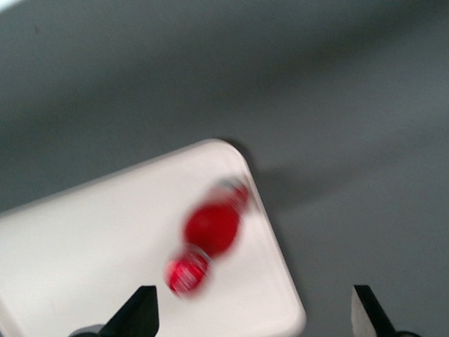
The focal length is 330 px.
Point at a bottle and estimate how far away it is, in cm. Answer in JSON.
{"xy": [212, 225], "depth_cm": 27.3}
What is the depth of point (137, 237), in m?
0.402
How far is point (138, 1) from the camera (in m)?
0.344
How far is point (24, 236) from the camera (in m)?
0.402
